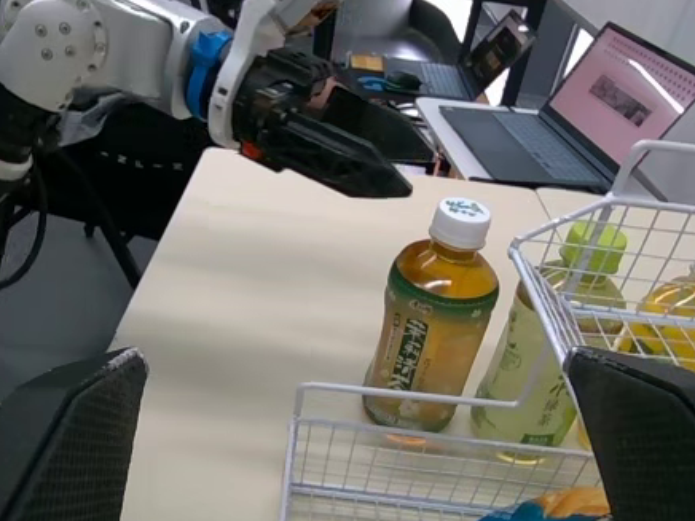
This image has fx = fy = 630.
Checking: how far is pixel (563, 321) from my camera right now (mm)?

It's 250 mm away.

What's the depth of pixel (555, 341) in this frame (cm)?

Approximately 20.9 cm.

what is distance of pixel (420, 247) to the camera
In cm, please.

Its depth is about 35.2 cm.

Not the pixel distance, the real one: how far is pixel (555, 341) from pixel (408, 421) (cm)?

I get 18.2 cm.

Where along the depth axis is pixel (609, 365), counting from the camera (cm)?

Depth: 9.2 cm.

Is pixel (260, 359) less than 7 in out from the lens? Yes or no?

No.

